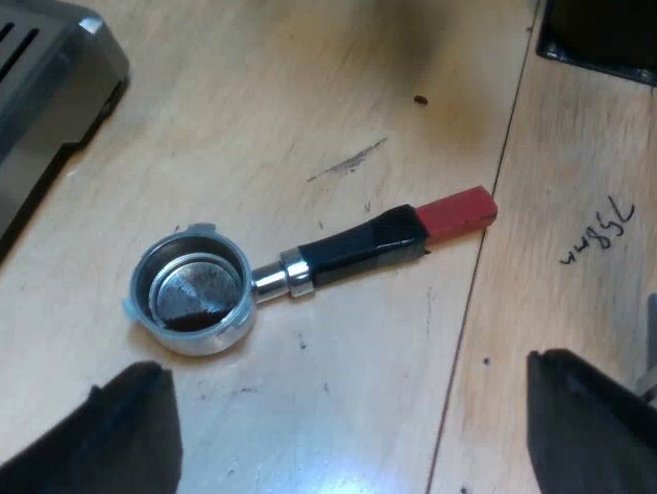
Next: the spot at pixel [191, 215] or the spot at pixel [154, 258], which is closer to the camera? The spot at pixel [154, 258]
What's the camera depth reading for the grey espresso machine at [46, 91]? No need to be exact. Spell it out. Thirty-six centimetres
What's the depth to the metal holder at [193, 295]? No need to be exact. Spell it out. Thirty-three centimetres
